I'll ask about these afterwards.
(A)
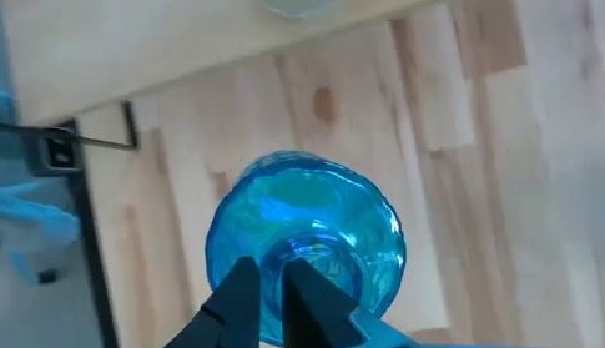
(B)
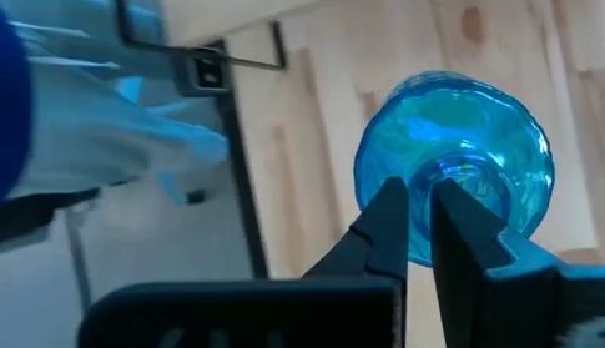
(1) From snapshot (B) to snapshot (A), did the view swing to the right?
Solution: Yes.
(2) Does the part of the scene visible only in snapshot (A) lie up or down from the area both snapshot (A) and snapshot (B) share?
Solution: Up.
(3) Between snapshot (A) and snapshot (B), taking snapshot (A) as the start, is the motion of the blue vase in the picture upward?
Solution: Yes.
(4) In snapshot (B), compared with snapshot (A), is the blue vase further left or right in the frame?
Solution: Right.
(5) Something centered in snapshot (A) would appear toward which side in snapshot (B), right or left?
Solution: Right.
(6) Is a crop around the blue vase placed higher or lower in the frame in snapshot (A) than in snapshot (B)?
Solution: Lower.
